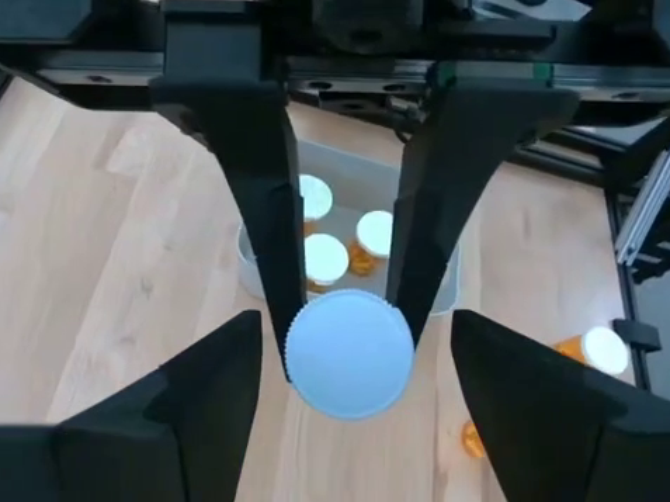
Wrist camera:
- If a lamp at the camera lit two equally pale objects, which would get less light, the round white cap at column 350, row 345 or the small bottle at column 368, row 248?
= the small bottle
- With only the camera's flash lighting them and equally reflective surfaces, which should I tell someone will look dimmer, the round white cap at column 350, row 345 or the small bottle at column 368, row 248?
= the small bottle
